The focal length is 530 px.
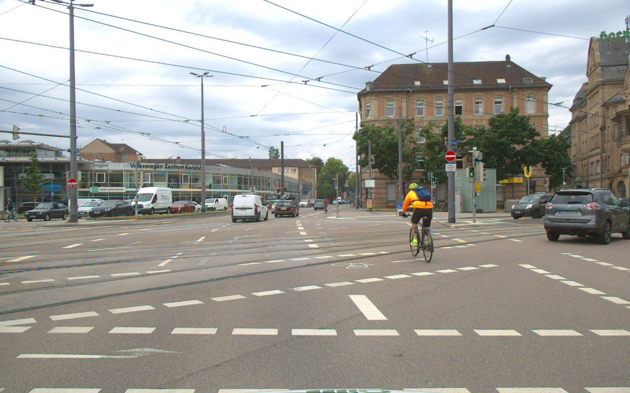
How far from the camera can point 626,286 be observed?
29.9ft

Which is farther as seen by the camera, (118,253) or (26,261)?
(118,253)

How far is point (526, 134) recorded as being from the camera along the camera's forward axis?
6065 cm

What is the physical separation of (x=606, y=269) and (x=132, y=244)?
43.9 feet

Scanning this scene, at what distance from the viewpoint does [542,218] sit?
1703 centimetres

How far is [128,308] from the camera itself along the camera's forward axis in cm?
682

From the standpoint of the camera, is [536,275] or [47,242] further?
[47,242]

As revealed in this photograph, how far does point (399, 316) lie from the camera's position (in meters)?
6.68

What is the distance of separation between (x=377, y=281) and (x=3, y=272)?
24.4ft

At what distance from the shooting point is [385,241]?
17154 millimetres

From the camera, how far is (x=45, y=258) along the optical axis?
12906 mm

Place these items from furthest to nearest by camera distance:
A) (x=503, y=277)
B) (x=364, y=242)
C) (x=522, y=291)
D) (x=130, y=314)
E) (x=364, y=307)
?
(x=364, y=242) → (x=503, y=277) → (x=522, y=291) → (x=364, y=307) → (x=130, y=314)

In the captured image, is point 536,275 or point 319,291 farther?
point 536,275

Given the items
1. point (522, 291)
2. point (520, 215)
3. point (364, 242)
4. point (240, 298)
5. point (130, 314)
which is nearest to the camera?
point (130, 314)

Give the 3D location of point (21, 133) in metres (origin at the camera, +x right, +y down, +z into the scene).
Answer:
(-19.50, -3.73, 34.56)

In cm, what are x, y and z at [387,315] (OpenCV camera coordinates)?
(85, 147, 668)

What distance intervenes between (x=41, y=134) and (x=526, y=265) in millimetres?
32348

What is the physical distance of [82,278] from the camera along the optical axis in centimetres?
939

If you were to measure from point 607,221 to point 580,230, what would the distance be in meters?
1.43

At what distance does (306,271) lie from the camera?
10.2 metres

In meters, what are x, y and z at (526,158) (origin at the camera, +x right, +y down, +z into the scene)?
(23.91, -3.92, 61.50)

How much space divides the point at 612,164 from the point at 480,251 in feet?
236

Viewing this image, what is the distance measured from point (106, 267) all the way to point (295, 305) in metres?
5.47
